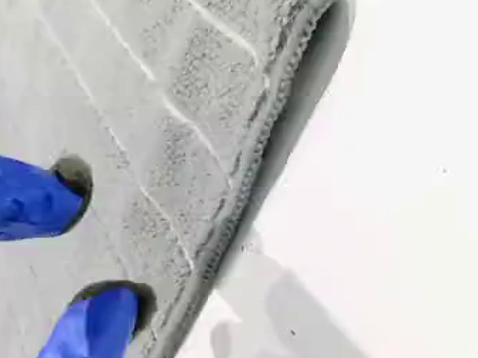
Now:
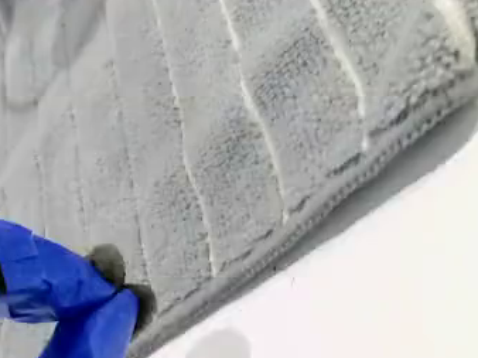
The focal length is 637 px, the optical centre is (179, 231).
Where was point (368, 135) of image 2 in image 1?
[265, 73]
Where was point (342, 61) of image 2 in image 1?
[231, 36]
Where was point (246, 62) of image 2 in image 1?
[161, 81]
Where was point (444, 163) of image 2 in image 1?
[337, 67]
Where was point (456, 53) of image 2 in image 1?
out of view
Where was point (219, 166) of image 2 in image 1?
[167, 174]
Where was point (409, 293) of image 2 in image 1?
[350, 187]
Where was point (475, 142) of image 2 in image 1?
[354, 36]
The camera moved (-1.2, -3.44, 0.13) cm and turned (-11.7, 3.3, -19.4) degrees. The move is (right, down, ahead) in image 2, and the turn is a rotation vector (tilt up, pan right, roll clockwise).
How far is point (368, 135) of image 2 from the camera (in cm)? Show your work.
Match in image 1: (265, 73)
Lens distortion: small
Without the rotation = (265, 73) rotated by (11.7, -3.3, 19.4) degrees = (306, -35)
Shift in y = -35 − 135 = -170 px
Pixels from centre = -35 − 231 = -266 px
Depth = (focal length × move down − pixels from centre × move ahead) ÷ shift = (637 × (-3.44) − (-266) × 0.13) ÷ (-170) = (-2191.28 − (-34.58)) ÷ (-170) = -2156.7 ÷ (-170) = 12.7 cm
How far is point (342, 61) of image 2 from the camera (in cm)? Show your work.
Match in image 1: (231, 36)
Lens distortion: small
Without the rotation = (231, 36) rotated by (11.7, -3.3, 19.4) degrees = (287, -88)
Shift in y = -88 − 61 = -149 px
Pixels from centre = -88 − 231 = -319 px
Depth = (focal length × move down − pixels from centre × move ahead) ÷ shift = (637 × (-3.44) − (-319) × 0.13) ÷ (-149) = (-2191.28 − (-41.47)) ÷ (-149) = -2149.81 ÷ (-149) = 14.4 cm
